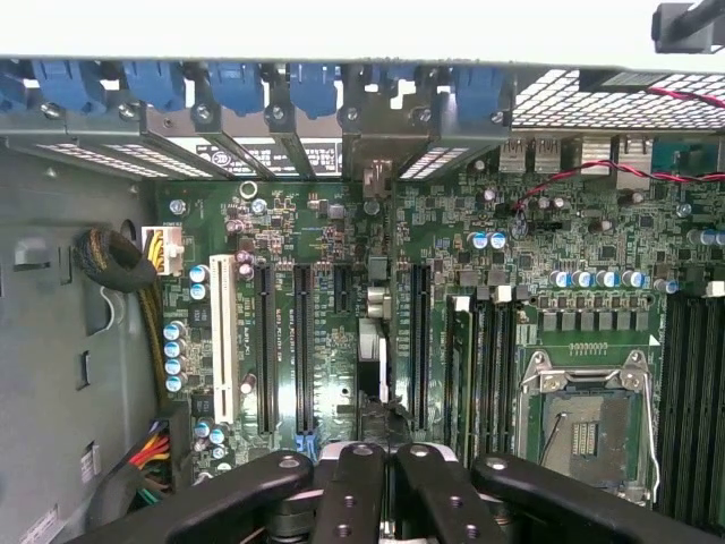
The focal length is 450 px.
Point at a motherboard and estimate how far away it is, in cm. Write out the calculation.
Pixel: (471, 306)
Endpoints: (163, 298), (671, 328)
Size in the image = √((671 - 163)² + (328 - 298)²) = 509 px
Real size ≈ 27.9 cm
Depth = focal length × real size / size in the image = 450 × 27.9 / 509 = 24.7 cm
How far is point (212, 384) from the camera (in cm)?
23.9
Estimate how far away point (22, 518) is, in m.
0.143
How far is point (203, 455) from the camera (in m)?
0.240
